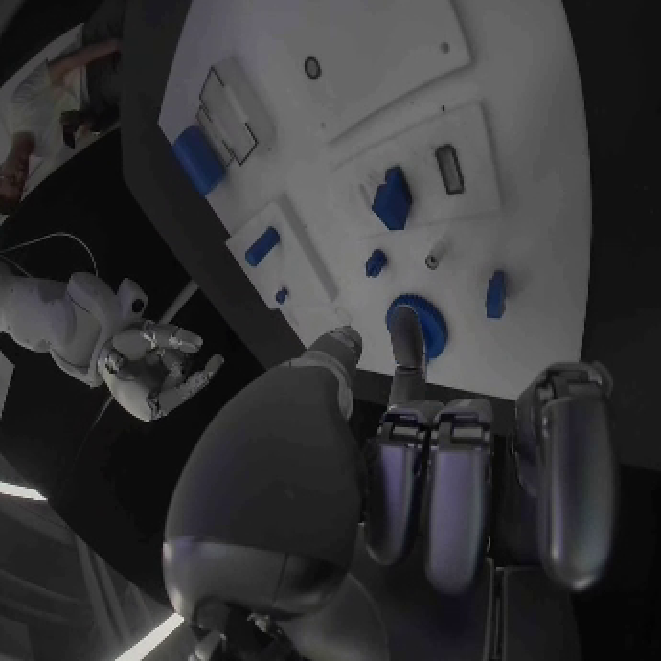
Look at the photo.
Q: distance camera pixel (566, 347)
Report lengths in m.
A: 0.146
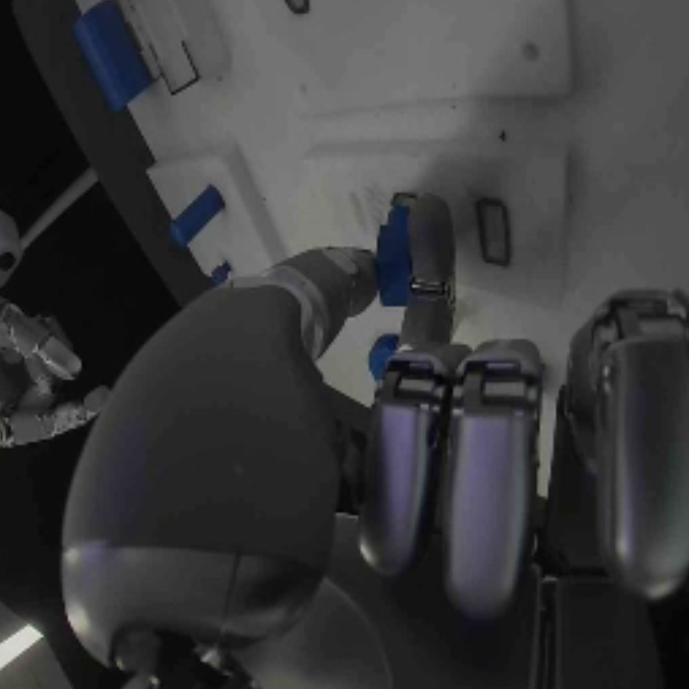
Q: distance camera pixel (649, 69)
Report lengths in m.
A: 0.065
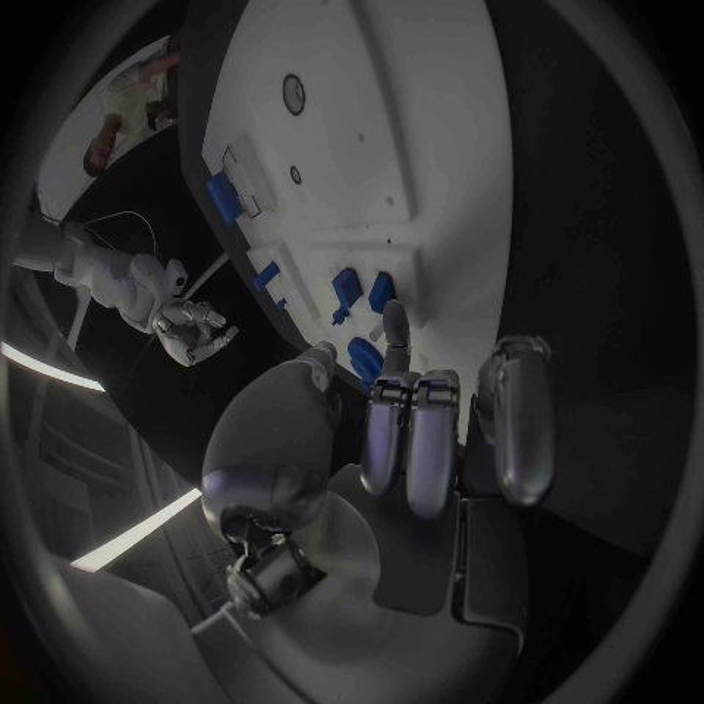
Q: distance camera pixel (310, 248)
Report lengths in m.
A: 0.186
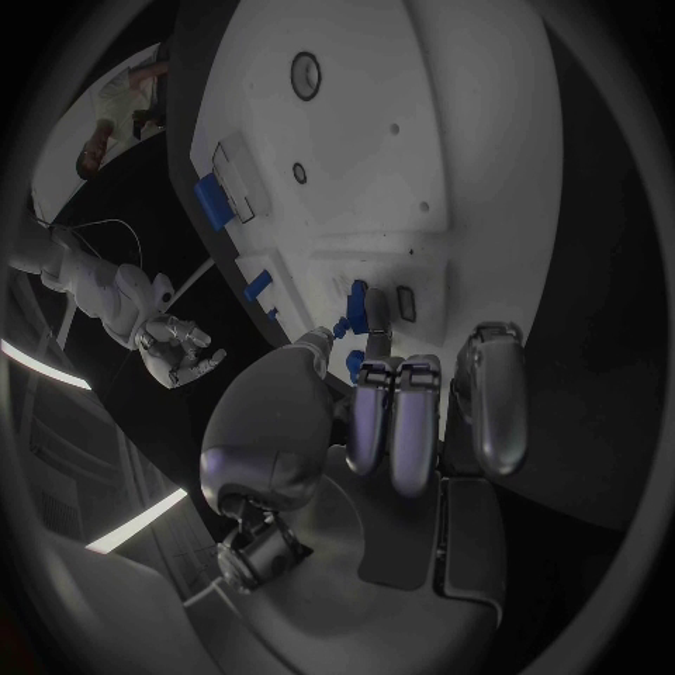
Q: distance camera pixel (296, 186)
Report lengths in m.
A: 0.119
